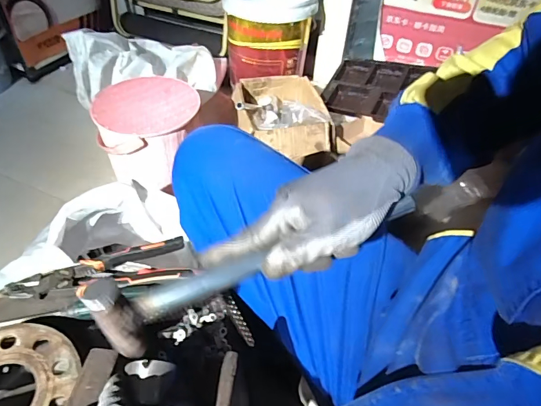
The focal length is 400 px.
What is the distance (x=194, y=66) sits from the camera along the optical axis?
1.23 metres

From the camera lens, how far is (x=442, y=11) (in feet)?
3.51

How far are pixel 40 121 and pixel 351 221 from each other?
1277 millimetres

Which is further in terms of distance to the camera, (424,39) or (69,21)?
(69,21)

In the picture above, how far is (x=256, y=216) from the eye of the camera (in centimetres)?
45.5

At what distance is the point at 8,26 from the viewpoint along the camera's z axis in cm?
128.7

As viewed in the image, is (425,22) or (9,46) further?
(9,46)

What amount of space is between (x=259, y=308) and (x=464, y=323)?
0.23m

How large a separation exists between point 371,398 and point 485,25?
1081 mm

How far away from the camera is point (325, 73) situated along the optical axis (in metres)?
1.43

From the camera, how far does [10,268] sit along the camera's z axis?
773mm

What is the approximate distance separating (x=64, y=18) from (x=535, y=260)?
1.68 m

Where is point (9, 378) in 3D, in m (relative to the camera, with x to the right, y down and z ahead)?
(-0.286, 0.192, 0.425)

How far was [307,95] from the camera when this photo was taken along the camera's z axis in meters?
1.29

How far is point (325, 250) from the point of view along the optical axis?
301mm

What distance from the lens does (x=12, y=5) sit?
4.130 ft

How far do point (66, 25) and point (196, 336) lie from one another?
1.47 metres

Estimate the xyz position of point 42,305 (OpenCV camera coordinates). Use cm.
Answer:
(-27.3, 12.2, 46.4)

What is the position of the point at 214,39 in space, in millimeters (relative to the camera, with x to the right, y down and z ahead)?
(-227, -656, 1582)

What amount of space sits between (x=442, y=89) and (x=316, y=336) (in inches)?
10.47

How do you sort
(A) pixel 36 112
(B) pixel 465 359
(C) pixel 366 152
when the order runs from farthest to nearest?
(A) pixel 36 112 → (C) pixel 366 152 → (B) pixel 465 359

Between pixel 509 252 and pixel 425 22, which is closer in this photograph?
pixel 509 252

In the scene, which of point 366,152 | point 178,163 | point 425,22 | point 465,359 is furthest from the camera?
point 425,22
